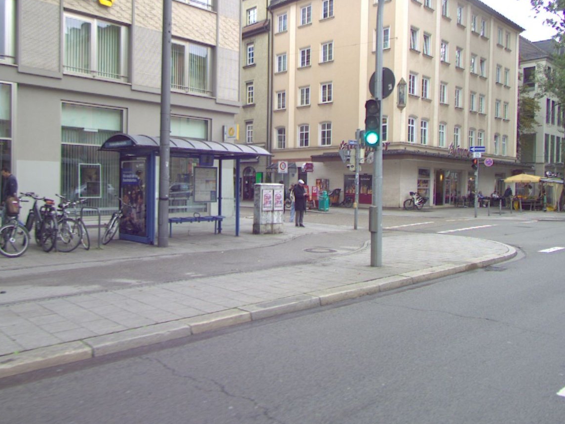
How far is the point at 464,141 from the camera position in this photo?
40104 mm

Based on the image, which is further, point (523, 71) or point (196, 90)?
point (523, 71)

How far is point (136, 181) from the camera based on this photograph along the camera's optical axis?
11903 millimetres

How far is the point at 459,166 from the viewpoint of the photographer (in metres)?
39.4

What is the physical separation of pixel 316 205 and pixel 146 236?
21.9 meters

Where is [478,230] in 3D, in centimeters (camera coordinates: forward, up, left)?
(1936, -64, -717)

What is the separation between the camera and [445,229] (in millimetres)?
19736

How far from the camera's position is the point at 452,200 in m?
39.4

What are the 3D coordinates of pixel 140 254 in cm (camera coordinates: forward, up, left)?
(964, -84, 288)

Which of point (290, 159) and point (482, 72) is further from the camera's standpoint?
point (482, 72)

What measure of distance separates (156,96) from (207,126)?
9.97 feet

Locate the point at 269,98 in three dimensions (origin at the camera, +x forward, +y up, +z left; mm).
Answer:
(41031, 9152, 1144)

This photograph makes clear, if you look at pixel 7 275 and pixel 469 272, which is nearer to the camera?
pixel 7 275

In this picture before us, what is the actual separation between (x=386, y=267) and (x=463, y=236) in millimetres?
8094

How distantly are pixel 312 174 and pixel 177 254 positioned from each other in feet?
94.6

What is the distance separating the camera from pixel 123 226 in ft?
40.6

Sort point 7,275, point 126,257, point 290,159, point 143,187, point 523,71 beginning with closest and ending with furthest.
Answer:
1. point 7,275
2. point 126,257
3. point 143,187
4. point 290,159
5. point 523,71

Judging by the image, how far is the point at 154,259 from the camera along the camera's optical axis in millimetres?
9223

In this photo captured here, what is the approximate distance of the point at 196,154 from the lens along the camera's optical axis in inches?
566

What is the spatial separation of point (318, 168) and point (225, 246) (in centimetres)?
2660

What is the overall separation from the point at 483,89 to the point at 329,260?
3711 centimetres

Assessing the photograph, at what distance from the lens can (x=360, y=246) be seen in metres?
12.9

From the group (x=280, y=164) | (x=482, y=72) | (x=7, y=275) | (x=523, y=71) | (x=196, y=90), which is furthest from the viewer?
(x=523, y=71)
